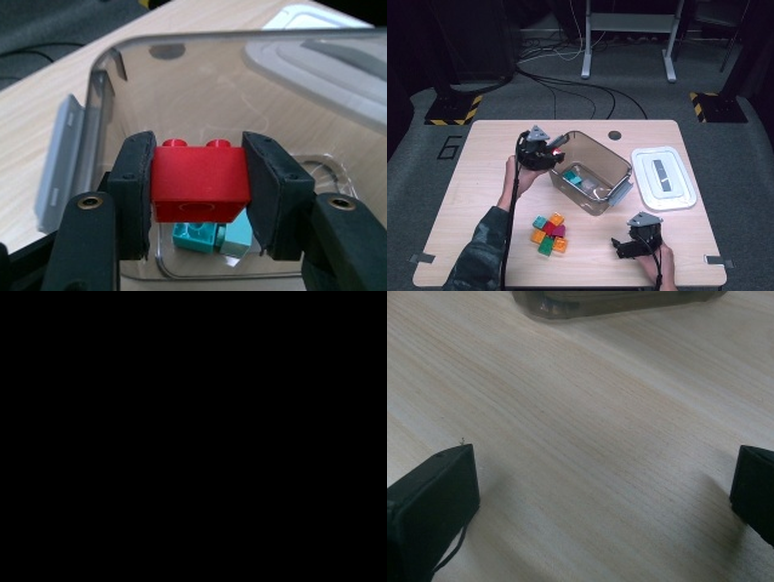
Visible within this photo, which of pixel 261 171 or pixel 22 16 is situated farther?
pixel 22 16

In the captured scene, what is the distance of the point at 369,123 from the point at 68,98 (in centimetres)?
25.7

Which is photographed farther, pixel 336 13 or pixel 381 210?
pixel 336 13

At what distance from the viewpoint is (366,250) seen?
0.187 ft

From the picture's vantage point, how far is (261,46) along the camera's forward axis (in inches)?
8.10

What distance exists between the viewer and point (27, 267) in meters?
0.062

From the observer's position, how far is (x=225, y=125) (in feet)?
0.864

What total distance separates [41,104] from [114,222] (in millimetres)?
318

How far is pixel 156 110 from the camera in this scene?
0.233 metres

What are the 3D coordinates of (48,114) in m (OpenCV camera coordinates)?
(-0.165, -0.035, 0.320)

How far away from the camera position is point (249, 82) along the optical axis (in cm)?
22.9

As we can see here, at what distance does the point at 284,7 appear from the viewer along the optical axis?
467 mm

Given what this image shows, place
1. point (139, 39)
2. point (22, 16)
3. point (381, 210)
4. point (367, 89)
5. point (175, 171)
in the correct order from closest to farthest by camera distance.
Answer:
point (175, 171) < point (139, 39) < point (367, 89) < point (381, 210) < point (22, 16)

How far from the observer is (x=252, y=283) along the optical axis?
228mm

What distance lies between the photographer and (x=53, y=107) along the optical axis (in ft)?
1.069

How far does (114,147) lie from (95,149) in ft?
0.114

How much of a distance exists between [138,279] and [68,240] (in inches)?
7.44

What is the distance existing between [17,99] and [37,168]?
0.352 feet

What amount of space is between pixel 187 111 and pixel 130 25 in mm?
256

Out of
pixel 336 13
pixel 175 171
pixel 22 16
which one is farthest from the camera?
pixel 22 16

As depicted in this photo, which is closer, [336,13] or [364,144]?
[364,144]

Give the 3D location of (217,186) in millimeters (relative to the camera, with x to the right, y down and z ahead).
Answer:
(8, 14, 97)

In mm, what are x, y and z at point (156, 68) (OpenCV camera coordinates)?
(-27, -55, 206)
